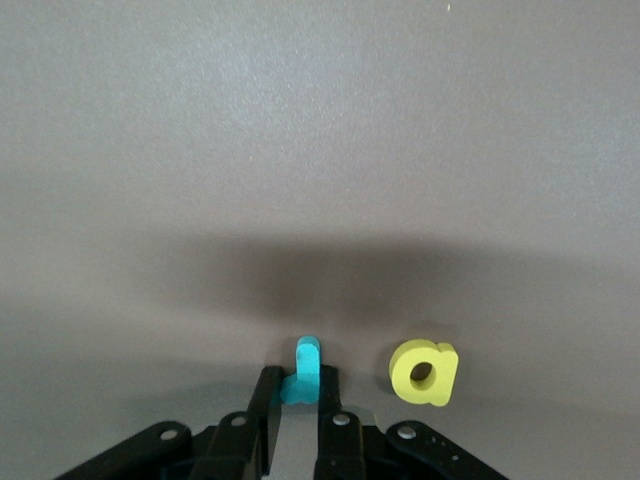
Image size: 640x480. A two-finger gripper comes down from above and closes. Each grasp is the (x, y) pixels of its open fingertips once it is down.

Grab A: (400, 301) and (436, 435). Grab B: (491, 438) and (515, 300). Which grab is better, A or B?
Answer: A

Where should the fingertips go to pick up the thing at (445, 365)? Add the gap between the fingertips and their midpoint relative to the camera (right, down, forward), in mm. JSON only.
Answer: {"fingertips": [[360, 365], [475, 371]], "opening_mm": 47, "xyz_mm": [38, 50, 156]}

